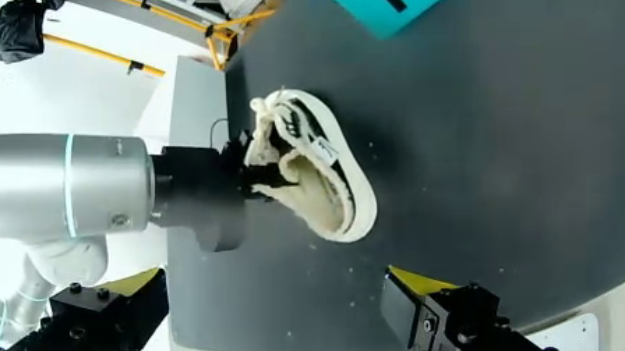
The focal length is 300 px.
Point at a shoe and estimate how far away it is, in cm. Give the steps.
Position in the image: (325, 188)
Edge pixels: (260, 193), (348, 147)
Apparent size = sqrt((348 - 260)^2 + (193 - 147)^2) = 99 px
Real size ≈ 11.8 cm
Depth = focal length * real size / apparent size = 300 * 11.8 / 99 = 35.8 cm
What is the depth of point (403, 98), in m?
0.321
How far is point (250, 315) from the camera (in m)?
0.459
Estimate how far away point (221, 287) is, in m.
0.549
